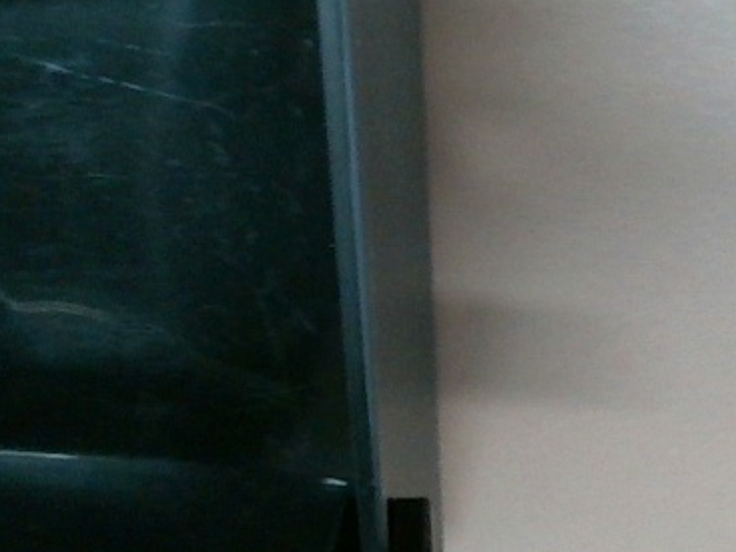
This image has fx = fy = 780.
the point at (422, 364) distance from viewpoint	18 cm
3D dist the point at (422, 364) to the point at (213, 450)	10 cm
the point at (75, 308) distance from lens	24 cm
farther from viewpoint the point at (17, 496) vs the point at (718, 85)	the point at (17, 496)
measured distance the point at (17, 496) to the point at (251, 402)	9 cm
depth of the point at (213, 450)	24 cm
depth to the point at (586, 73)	18 cm
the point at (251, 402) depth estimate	23 cm
